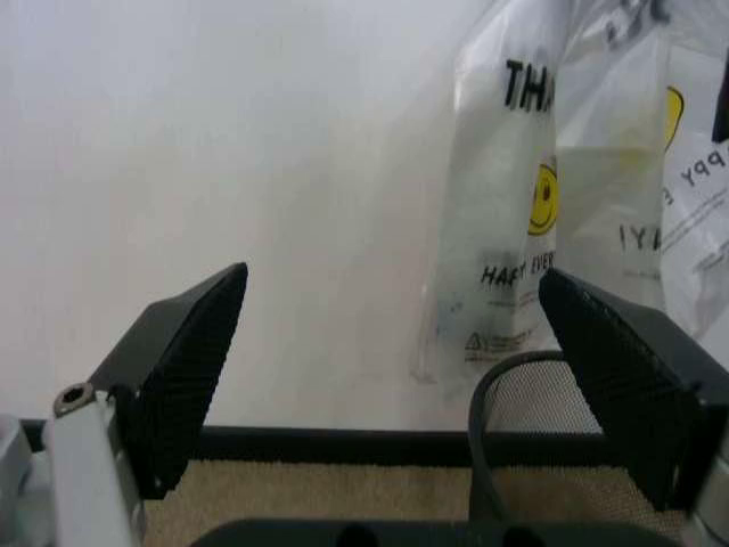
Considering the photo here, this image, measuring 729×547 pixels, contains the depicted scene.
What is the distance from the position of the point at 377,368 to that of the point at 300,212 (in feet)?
0.704

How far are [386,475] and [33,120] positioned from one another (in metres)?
0.608

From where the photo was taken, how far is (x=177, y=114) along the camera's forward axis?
44.4 centimetres

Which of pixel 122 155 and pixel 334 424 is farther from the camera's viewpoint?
pixel 334 424

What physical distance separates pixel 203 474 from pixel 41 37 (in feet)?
1.596

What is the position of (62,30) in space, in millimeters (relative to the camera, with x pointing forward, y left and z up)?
(414, 340, 208)

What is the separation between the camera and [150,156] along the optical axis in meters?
0.459

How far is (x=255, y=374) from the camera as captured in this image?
1.851 ft

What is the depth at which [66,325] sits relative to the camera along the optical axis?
1.717 ft

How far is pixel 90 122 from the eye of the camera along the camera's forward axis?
1.457 ft

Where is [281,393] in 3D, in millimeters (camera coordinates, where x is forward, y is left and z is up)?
(579, 125, -139)

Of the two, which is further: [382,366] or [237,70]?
[382,366]

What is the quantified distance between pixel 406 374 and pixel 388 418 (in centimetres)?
7.0

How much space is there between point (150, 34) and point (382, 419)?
1.655 ft

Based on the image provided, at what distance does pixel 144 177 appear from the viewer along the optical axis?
0.465 meters

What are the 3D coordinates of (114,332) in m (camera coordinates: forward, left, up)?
(0.531, 0.359, -0.062)

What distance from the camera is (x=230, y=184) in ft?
1.547

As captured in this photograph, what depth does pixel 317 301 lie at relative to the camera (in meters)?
0.527

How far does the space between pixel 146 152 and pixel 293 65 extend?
202 millimetres

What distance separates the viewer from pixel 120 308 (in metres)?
0.519
